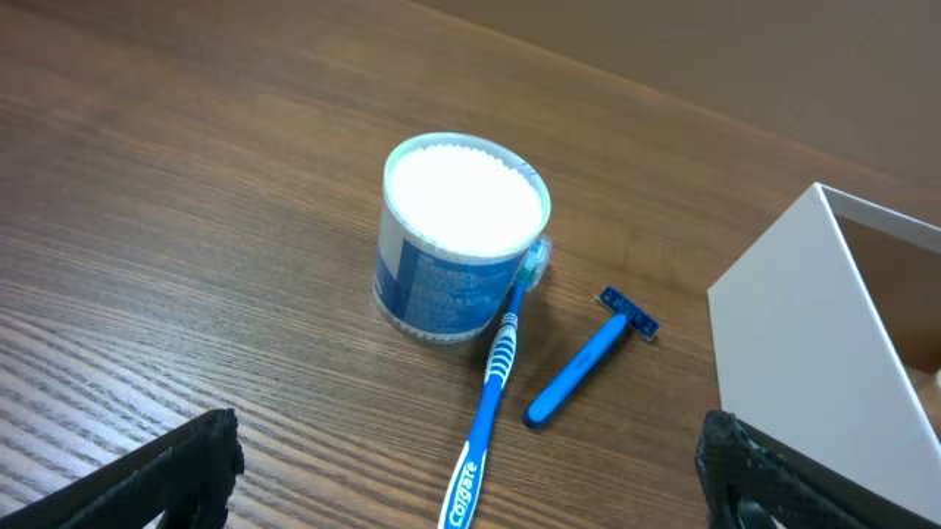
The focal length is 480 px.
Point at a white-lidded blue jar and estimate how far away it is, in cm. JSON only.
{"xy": [438, 285], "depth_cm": 22.4}
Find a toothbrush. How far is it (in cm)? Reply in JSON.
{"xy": [462, 494], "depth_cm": 21.1}
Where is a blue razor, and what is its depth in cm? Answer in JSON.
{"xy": [632, 316], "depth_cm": 29.9}
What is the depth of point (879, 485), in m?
0.170
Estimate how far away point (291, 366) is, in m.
0.234
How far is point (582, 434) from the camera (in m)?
0.247
